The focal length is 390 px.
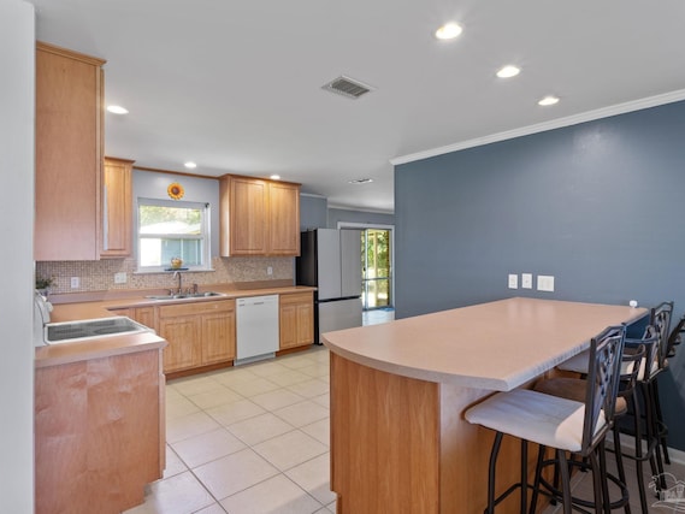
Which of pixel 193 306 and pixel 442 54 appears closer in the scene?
pixel 442 54

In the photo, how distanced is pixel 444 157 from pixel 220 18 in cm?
266

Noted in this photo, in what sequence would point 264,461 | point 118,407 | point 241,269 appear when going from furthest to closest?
point 241,269 → point 264,461 → point 118,407

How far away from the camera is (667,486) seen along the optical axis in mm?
2327

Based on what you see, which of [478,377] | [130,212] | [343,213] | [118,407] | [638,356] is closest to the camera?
[478,377]

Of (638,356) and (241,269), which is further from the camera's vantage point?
(241,269)

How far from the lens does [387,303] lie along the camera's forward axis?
380 inches

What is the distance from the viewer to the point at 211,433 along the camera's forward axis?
2908 mm

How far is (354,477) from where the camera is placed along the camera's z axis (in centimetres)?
174

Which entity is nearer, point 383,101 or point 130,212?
point 383,101

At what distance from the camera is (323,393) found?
3.76m

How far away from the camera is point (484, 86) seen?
8.01ft

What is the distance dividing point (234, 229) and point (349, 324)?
7.54 feet

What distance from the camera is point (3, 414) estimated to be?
1.50 m

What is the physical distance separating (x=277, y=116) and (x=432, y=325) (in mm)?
1880

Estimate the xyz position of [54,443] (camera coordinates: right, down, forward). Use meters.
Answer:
(-1.38, 0.89, 1.81)

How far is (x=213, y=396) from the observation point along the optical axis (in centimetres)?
368

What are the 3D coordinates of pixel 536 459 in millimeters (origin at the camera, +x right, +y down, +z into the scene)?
(1055, 1104, 2143)

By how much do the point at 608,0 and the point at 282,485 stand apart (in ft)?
9.50

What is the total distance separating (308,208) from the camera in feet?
20.6

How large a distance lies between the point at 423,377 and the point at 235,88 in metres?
2.02

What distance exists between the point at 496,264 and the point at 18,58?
3.43 metres

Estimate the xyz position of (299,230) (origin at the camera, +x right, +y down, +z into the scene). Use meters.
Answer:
(-0.63, -0.38, 5.57)
